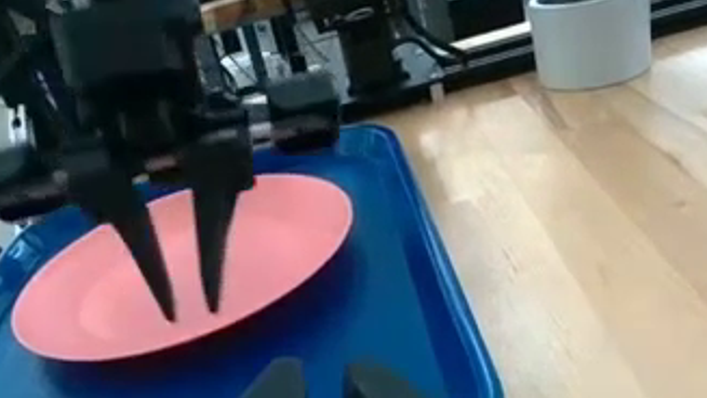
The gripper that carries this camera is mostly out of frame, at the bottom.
Measured only along the gripper's pointing direction, how far away from the fingertips is the plate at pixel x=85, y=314? A rough figure will do. Answer: It's 367 millimeters.
Left of the end effector or right of it, where's the plate? Answer: Left, I think.
